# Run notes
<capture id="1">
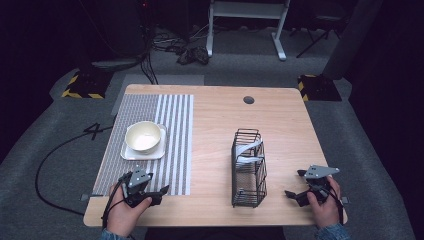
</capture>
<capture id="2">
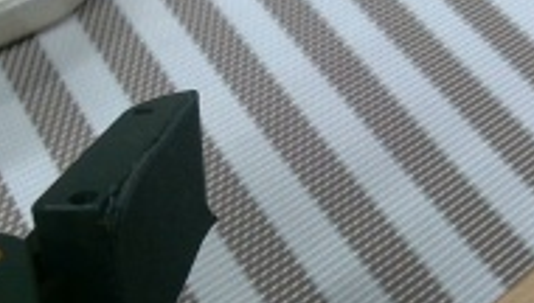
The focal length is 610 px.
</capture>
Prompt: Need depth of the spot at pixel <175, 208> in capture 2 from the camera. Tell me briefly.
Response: I'd estimate 9.3 centimeters.

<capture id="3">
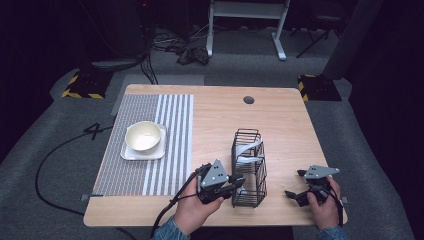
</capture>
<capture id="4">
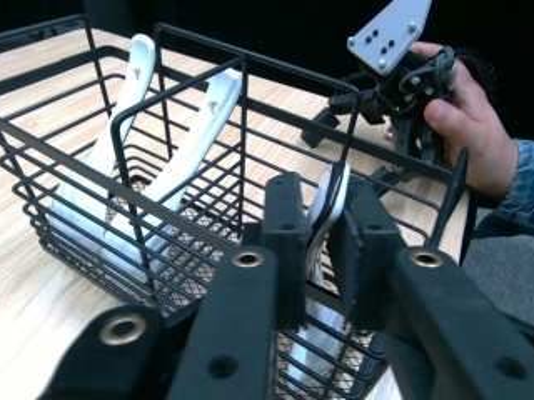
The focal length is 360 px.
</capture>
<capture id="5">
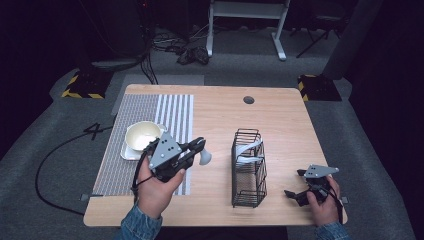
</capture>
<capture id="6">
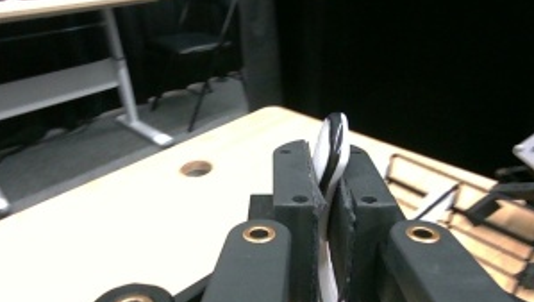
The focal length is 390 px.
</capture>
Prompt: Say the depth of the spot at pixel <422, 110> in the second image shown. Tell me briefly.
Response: 15.5 centimeters or so.

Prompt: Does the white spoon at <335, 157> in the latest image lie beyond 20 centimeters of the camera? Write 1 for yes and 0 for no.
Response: 0

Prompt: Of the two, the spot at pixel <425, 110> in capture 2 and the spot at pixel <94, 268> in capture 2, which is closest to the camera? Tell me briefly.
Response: The spot at pixel <94, 268> in capture 2, by the look of it.

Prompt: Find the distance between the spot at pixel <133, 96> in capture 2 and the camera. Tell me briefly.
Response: That's 16.1 centimeters.

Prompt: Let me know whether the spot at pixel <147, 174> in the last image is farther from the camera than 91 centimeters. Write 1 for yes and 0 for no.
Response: 0

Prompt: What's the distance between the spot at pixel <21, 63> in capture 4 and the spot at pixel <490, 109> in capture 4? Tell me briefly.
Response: The distance is about 54.4 centimeters.

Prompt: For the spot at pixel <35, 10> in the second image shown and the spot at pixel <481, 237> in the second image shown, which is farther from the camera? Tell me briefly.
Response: That's the spot at pixel <35, 10> in the second image shown.

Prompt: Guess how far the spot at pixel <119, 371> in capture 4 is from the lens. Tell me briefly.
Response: Estimated at 5.0 centimeters.

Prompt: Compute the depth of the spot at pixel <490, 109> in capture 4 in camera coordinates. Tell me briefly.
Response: Maybe 29.0 centimeters.

